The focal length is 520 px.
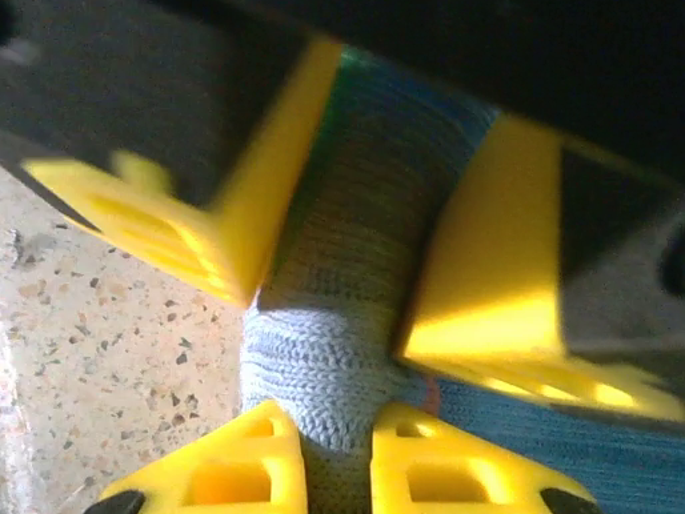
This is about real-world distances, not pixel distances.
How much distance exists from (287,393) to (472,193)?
0.137 ft

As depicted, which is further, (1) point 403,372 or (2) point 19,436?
(2) point 19,436

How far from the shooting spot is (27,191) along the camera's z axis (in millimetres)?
124

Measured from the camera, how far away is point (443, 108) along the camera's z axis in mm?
83

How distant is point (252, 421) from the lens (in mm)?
83

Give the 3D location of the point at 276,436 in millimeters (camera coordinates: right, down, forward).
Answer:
(-10, 27, 79)

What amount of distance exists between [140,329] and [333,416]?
0.06 metres

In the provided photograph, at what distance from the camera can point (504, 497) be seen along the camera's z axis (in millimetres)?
67

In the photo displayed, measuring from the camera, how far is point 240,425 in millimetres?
82

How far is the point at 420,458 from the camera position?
0.07 m

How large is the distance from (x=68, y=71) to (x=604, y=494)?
13.9 cm

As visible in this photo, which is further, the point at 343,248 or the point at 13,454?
the point at 13,454

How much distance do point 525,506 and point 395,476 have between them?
1.6cm

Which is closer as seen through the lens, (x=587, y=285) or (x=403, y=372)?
(x=587, y=285)

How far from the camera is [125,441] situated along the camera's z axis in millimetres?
111

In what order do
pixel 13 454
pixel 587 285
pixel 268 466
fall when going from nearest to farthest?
pixel 587 285 < pixel 268 466 < pixel 13 454

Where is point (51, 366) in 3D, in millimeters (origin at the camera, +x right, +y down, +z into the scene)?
(-64, 24, 113)

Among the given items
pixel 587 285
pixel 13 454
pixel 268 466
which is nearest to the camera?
pixel 587 285

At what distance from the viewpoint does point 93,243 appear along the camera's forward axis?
0.12m

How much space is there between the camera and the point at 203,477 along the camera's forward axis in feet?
0.23

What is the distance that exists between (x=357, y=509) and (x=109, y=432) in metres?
0.07

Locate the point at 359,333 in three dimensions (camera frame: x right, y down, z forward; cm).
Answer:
(0.3, 1.2, 8.4)

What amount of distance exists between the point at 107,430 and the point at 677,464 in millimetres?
135
